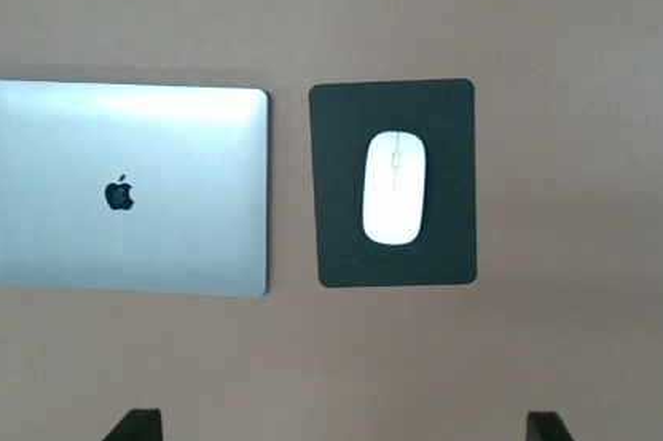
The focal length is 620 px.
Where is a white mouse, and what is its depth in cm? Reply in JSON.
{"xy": [397, 156], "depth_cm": 60.4}
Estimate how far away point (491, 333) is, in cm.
65.1
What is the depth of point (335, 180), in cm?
62.8
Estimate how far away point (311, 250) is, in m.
0.641
